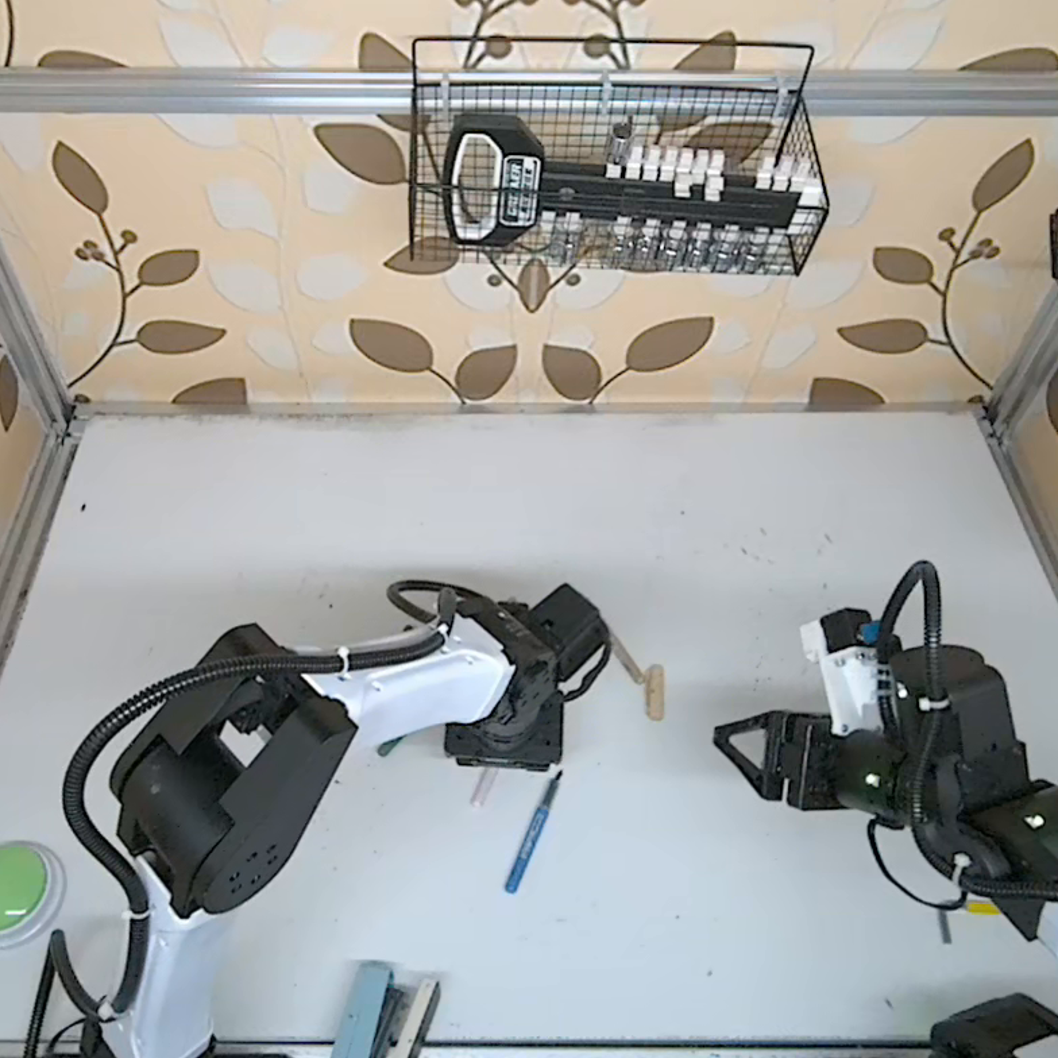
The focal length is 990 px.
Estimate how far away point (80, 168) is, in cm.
101.5
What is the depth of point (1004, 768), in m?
0.617
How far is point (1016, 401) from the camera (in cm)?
121.0
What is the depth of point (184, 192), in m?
1.033
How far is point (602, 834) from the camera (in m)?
0.894
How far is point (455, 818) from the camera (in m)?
0.901
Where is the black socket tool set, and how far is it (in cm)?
(640, 207), 85.8 cm
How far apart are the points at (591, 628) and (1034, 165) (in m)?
0.686
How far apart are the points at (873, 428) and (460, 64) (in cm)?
68.2
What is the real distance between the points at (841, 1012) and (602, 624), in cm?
37.0
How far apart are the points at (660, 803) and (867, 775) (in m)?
0.262
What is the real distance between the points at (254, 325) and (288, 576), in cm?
30.7
